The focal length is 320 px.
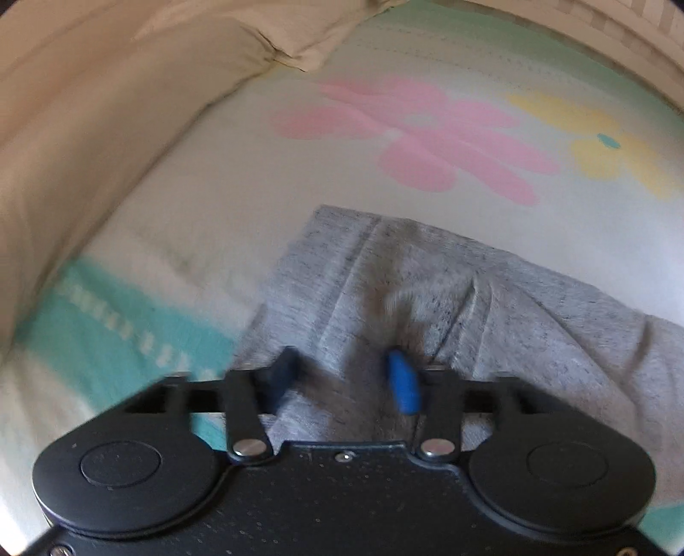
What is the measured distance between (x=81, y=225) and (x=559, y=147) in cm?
52.8

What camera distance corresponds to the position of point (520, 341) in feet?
0.440

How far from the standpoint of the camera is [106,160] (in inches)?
8.30

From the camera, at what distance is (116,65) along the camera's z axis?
257 millimetres

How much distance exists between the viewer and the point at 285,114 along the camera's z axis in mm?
324

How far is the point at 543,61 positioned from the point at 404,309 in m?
0.771

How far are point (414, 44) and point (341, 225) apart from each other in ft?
1.717

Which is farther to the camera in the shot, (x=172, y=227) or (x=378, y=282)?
(x=172, y=227)

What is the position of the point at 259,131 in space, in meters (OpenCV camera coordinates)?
(-0.090, -0.160, 0.307)

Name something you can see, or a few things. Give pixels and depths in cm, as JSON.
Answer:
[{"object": "flowered bed sheet", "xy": [239, 206], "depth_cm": 25.0}]

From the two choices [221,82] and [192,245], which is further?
[221,82]

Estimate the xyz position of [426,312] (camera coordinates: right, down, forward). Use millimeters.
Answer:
(38, 14, 147)

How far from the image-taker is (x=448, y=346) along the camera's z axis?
5.44 inches

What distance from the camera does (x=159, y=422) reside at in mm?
63

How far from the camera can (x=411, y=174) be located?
27.4 centimetres

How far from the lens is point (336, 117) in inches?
12.66

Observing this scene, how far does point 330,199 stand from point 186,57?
263mm

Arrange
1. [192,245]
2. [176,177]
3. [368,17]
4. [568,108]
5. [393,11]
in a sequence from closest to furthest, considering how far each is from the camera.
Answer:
[192,245], [176,177], [568,108], [368,17], [393,11]
